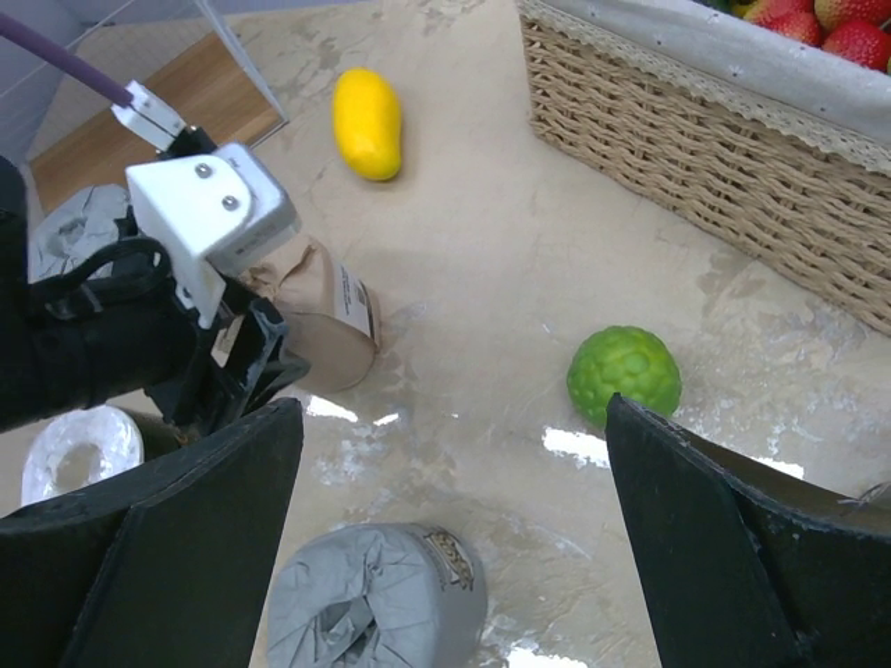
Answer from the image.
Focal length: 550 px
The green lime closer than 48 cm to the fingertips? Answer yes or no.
Yes.
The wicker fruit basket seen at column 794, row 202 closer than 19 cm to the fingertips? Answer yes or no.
No.
